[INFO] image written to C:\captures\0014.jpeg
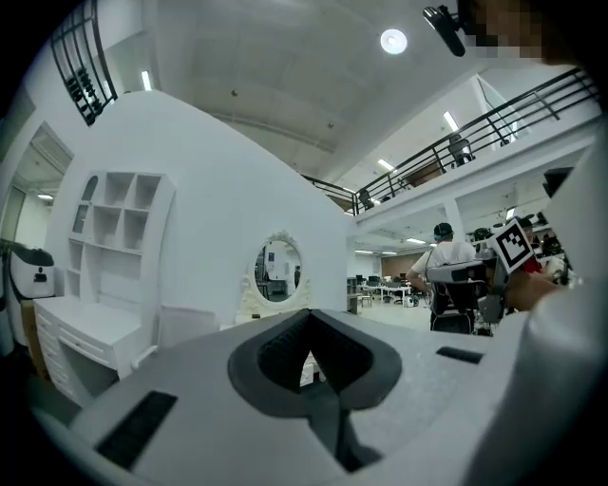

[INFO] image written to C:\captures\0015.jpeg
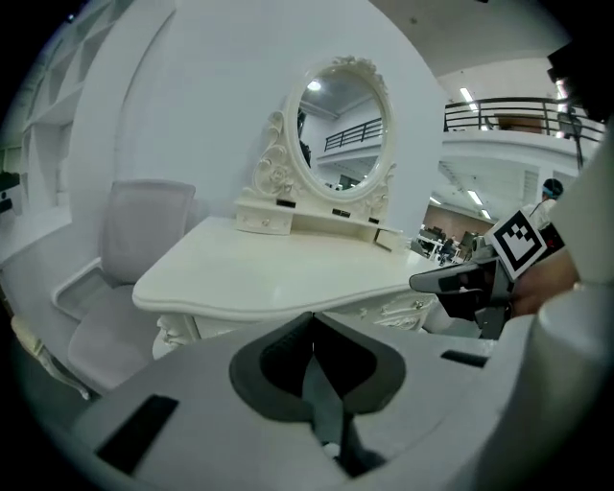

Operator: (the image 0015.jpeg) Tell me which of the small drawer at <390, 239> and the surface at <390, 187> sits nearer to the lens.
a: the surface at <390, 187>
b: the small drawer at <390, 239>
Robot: b
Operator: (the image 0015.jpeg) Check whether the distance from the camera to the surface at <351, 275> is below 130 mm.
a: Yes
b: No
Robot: b
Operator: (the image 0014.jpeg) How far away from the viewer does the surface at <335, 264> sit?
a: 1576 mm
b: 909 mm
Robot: a
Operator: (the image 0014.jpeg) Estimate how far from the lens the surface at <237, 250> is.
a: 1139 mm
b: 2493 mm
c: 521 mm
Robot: a
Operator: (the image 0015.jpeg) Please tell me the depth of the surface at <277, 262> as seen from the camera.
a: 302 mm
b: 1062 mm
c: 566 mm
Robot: a
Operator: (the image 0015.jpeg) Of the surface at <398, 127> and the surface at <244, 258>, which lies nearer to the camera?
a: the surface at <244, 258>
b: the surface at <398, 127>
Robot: a
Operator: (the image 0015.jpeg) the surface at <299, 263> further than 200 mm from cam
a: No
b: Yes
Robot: b
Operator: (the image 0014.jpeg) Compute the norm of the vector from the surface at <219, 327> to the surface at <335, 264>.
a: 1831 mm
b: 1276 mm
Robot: b
